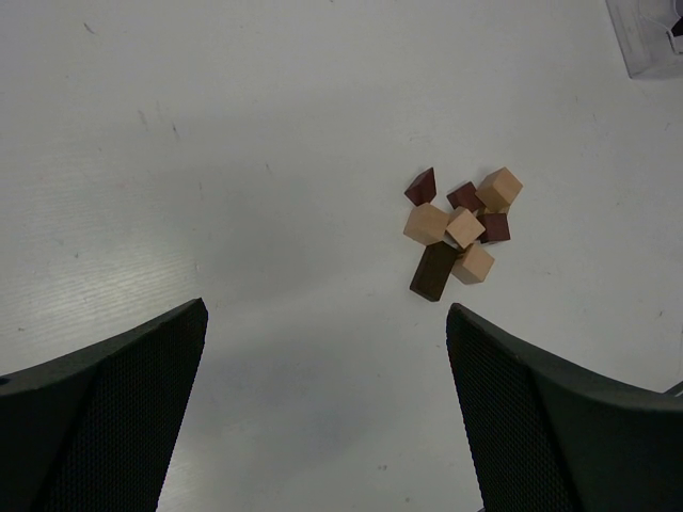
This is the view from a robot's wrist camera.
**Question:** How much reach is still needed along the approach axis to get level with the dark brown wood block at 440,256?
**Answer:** Around 19.1 cm

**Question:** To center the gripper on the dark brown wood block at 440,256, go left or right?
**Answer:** Right

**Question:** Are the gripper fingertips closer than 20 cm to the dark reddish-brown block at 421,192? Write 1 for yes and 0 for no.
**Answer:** 0

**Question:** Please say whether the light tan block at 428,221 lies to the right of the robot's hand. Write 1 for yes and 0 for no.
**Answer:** 1

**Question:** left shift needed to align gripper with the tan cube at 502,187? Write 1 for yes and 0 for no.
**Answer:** 0

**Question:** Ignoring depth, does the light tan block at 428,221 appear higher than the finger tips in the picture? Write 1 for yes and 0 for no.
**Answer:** 1

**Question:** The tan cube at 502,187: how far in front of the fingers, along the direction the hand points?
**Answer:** Around 25.0 cm

